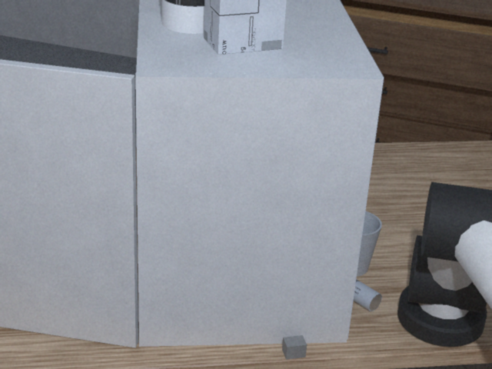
- Give me the depth of the block at 294,347. [m] Roughly is fine.
- 1.3 m.
- What depth would a depth sensor at the camera report for the spot at pixel 54,202? [m] Roughly is fine.
- 1.2 m.
- Tell me how far it is between the block at 294,347 and the spot at pixel 54,202. [m] Roughly is fine.
- 0.4 m.
- I need to know if the battery at 367,296 is closer than 2.3 m to the camera. Answer yes or no.
- Yes.
